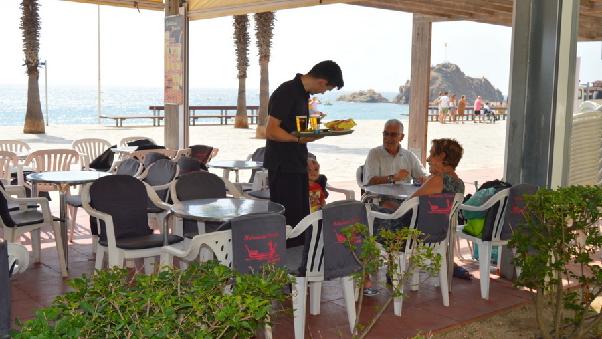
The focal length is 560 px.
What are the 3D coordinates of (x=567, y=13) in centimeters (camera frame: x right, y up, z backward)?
(202, 118, -425)

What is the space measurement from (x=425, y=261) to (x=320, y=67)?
5.04ft

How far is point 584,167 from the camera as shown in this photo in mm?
5148

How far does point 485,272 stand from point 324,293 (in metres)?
1.15

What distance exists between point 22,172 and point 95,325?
5.12m

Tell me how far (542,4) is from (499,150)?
49.0 feet

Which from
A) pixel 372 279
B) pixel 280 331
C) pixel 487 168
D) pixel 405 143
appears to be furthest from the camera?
pixel 405 143

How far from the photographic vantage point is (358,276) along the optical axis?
96.6 inches

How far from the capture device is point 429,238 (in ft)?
11.8

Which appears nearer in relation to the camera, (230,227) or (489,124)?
(230,227)

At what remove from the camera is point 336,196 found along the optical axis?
8242 mm

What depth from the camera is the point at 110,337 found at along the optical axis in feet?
4.41

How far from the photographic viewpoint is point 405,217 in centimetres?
364

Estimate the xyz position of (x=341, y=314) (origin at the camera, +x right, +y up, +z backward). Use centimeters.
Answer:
(26, -93, -361)

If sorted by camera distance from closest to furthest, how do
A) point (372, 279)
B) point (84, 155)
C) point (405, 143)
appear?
1. point (372, 279)
2. point (84, 155)
3. point (405, 143)

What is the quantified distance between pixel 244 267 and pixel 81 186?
3.66m

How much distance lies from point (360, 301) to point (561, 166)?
2602mm

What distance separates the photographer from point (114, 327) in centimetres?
136

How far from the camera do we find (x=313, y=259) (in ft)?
9.92

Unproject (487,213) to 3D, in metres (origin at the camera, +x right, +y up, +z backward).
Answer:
(1.33, -0.32, -4.01)

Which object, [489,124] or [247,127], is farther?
[489,124]

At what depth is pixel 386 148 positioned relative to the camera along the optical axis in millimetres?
4992

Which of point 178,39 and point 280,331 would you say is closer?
point 280,331
